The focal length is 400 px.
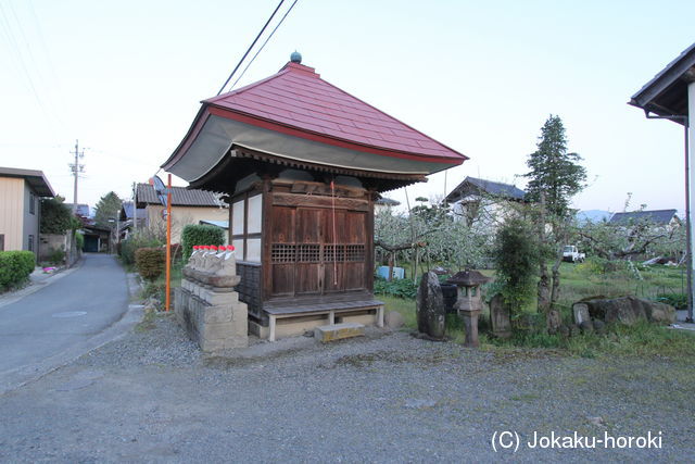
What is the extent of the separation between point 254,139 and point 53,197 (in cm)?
2632

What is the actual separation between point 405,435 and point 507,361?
280cm

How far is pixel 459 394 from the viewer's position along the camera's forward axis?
14.0 feet

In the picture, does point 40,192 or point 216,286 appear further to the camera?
point 40,192

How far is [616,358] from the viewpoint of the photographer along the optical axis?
555 cm

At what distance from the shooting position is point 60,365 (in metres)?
5.58

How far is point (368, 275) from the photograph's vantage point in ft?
25.6

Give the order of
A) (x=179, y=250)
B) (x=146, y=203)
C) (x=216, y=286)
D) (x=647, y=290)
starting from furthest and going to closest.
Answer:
(x=146, y=203), (x=179, y=250), (x=647, y=290), (x=216, y=286)

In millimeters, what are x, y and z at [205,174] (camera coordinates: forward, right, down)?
(7398, -2625, -1066)

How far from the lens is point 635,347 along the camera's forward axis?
5.93 m

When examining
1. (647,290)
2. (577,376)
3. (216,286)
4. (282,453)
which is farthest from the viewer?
(647,290)

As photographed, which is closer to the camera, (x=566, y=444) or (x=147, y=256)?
(x=566, y=444)

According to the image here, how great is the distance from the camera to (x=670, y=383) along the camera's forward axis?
4539mm

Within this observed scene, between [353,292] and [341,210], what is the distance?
5.22 ft

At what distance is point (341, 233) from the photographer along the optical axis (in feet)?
24.6

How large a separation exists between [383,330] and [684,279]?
47.2 feet

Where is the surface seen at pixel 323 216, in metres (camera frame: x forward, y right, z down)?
(7.30, -0.45, -0.28)

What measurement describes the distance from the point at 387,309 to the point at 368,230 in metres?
2.59

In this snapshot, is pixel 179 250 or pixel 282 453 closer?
pixel 282 453

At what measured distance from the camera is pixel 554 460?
2.95 meters

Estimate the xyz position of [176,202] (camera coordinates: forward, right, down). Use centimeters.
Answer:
(2988, -1280, -219)

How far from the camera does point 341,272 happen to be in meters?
7.50

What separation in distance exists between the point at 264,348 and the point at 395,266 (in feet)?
36.2
